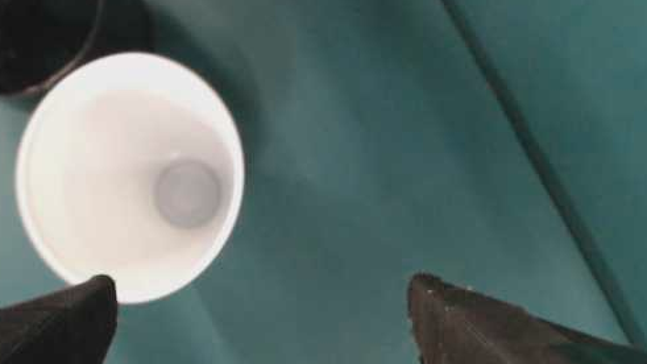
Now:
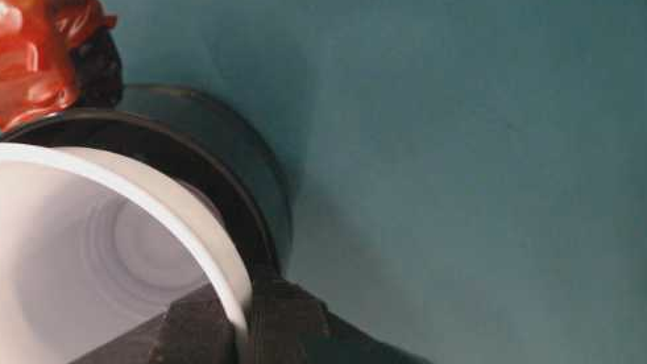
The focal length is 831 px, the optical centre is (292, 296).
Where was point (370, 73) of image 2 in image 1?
out of view
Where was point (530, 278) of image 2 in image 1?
[315, 52]
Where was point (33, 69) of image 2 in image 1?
out of view
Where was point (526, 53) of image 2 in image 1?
out of view
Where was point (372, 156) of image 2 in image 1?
out of view
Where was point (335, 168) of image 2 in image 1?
out of view
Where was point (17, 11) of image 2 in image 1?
out of view
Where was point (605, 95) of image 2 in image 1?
out of view
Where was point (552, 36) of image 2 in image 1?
out of view
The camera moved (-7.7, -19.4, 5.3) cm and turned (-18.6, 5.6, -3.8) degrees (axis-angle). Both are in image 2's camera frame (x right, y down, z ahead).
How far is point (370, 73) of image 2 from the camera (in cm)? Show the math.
Match in image 1: out of view, so can't triangulate
Depth: about 21.5 cm
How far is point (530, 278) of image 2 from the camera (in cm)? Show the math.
Match in image 1: (315, 52)
Lens distortion: small
Corrected for the turn = (315, 52) rotated by (18.6, -5.6, 3.8) degrees = (259, -286)
Shift in y = -286 - 278 = -564 px
Pixels from centre = -286 - 296 = -582 px
Depth = (focal length * move down - pixels from centre * move ahead) / shift = (831 * (-19.4) - (-582) * 5.3) / (-564) = (-16121.4 - (-3084.6)) / (-564) = -13036.8 / (-564) = 23.1 cm
